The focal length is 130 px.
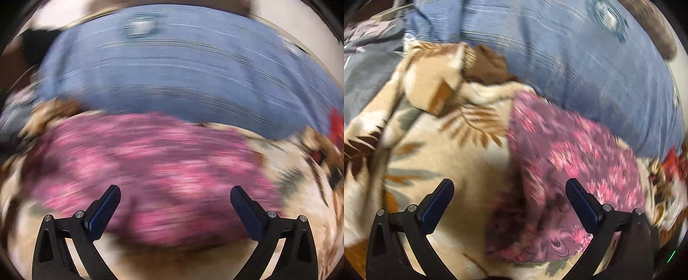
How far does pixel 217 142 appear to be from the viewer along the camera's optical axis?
9.63 inches

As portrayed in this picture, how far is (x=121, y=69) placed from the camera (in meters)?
0.316

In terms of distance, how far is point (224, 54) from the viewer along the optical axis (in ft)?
0.925

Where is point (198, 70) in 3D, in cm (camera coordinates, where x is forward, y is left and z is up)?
(30.6, -6.6, 20.3)

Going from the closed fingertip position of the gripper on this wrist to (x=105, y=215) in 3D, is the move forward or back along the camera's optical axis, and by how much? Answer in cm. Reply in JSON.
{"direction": "back", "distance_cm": 5.3}

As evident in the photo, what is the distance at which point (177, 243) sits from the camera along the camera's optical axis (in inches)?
4.34

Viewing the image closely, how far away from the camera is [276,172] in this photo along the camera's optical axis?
0.197 metres

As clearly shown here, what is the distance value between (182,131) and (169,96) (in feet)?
0.440

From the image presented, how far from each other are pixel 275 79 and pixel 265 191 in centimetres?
35.1

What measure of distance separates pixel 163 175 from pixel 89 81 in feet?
1.277

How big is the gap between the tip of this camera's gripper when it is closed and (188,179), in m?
0.047

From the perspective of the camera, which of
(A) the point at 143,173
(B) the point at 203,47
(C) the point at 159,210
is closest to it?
(C) the point at 159,210

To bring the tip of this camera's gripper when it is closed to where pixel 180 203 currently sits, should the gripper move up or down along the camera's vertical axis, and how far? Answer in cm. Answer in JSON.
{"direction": "down", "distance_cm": 3.0}

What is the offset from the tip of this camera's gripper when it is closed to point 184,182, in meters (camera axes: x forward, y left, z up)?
(0.038, -0.012, -0.010)

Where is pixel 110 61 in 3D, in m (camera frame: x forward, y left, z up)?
(0.308, 0.196, 0.262)

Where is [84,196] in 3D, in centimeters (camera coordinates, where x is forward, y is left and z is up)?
(13.4, 11.5, -6.3)

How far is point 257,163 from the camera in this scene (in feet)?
0.656

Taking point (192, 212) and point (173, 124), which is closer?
point (192, 212)

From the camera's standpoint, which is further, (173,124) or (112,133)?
(173,124)

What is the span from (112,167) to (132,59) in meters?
0.311

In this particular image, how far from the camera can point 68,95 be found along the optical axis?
33.6 cm

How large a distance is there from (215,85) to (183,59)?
11.1 cm

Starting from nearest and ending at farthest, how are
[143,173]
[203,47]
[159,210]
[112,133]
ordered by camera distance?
[159,210] < [143,173] < [112,133] < [203,47]

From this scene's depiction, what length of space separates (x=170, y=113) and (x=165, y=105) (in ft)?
0.086

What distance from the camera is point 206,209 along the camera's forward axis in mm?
142

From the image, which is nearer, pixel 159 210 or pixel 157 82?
pixel 159 210

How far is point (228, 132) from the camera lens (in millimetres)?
285
